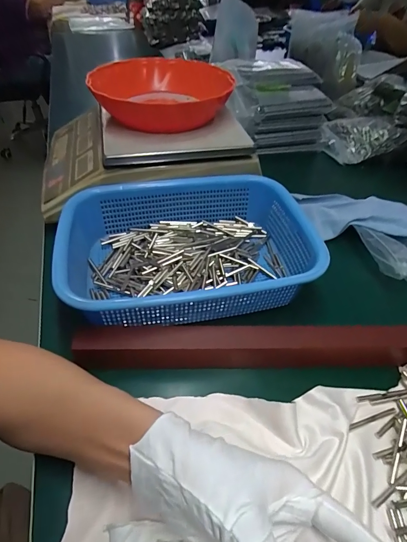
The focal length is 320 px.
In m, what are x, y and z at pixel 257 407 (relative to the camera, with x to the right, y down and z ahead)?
(0.049, 0.124, 0.292)

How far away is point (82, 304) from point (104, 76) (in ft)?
1.23

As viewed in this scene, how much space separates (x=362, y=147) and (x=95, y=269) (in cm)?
54.2

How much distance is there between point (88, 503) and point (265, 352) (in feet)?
0.61

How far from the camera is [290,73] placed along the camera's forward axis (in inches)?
24.26

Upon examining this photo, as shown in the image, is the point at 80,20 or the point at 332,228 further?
the point at 80,20

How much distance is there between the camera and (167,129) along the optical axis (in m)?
0.43

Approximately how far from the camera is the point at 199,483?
0.18m

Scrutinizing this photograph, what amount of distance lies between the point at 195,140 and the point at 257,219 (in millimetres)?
145

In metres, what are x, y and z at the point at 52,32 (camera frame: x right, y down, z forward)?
(-0.624, -0.987, 1.332)

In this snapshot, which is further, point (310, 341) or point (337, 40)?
point (337, 40)

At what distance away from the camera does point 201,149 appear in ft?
1.39

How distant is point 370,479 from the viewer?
0.860 feet

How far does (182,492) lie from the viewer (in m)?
0.18

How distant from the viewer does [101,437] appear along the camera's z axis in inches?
8.73

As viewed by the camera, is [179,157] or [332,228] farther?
[332,228]

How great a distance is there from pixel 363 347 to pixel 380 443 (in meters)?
0.08

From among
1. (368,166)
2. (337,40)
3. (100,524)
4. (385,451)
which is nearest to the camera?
(100,524)

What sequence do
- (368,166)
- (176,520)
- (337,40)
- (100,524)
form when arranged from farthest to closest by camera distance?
(337,40) → (368,166) → (100,524) → (176,520)

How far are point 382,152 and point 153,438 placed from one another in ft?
2.11

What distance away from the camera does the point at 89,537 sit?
0.758ft

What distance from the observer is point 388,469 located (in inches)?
10.56

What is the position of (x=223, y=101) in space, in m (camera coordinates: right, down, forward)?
(0.028, -0.232, 0.441)
